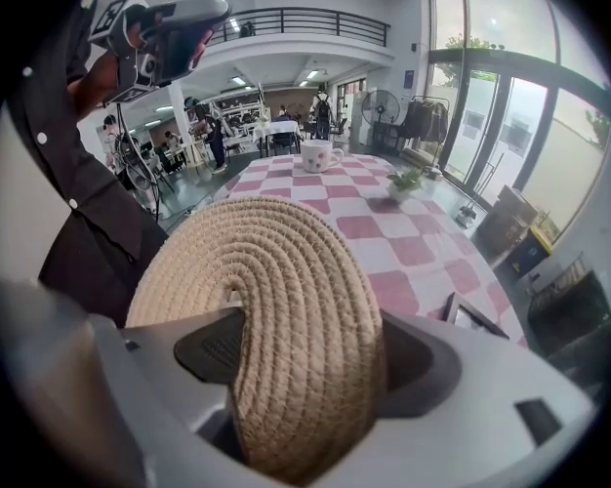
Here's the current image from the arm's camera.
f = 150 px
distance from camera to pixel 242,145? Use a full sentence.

The estimated depth of pixel 242,145 from the camera is 362.4 centimetres.

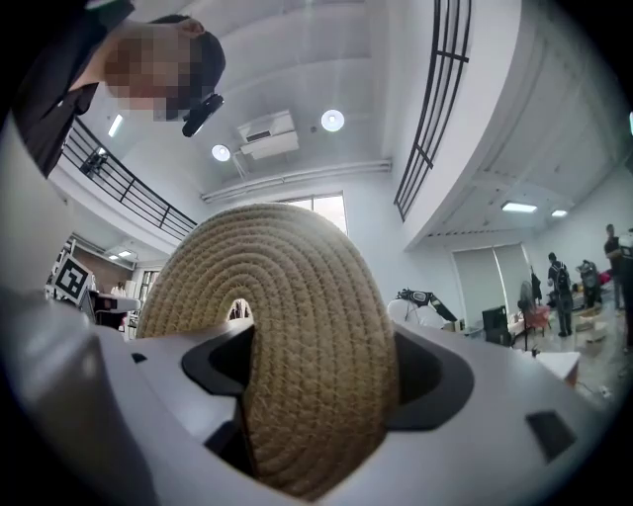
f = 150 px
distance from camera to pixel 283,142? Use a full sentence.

The estimated depth of pixel 283,142 from the camera is 344.7 centimetres.

